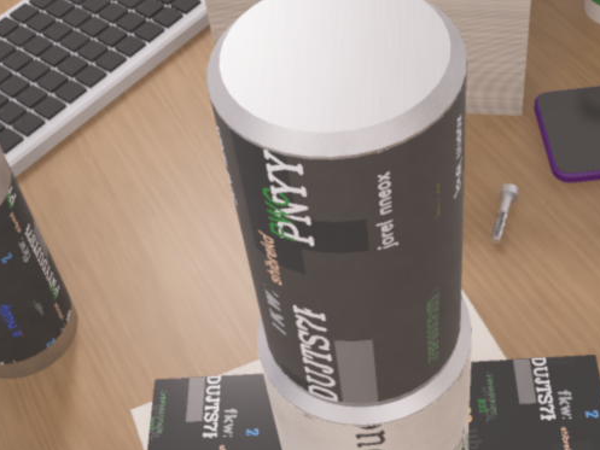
Query: What is the Euclidean distance between the bolt at pixel 507,198 and the can at pixel 348,181? Give it in inches.
Result: 15.6
Query: What is the Euclidean distance between the spot at pixel 56,80 and the spot at pixel 39,334? Give it in inches.
Result: 8.8
Query: What is the Euclidean distance between the spot at pixel 209,158 and the spot at pixel 59,445? Give it in inches.
Result: 8.6
Query: What is the Euclidean distance between the spot at pixel 187,426 and the spot at pixel 86,92? Give it in inches.
Result: 12.0
Query: Which sits closer to the camera, the bolt at pixel 507,198 or the can at pixel 348,181, in this frame?
Result: can
Query: Camera-to-spot at pixel 39,334 range? Give it in inches.
Result: 22.7
